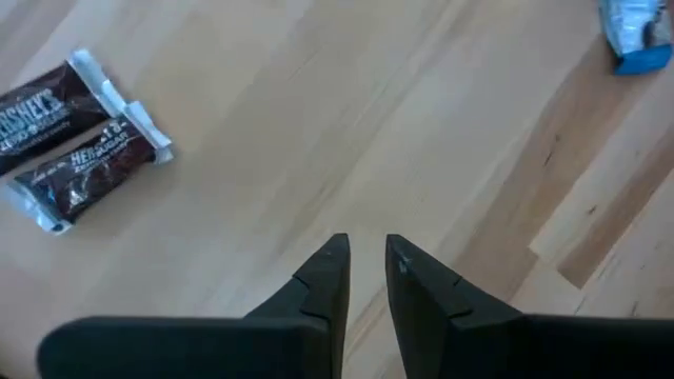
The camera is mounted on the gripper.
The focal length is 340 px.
<question>What is the depth value of the blue wrapper at (637, 31) (mm)? Leave out the unit.</question>
<answer>185</answer>
<question>By how much, and which way, is the blue wrapper at (637, 31) off to the side of the gripper (mm)? Leave out the unit. Use signs: + is left.</question>
<answer>-152</answer>
<question>on the wrist cam picture how far up or down is the blue wrapper at (637, 31) from where the fingers aim
(Unit: mm) Leave out the unit. Use signs: + is down.</question>
<answer>-75</answer>
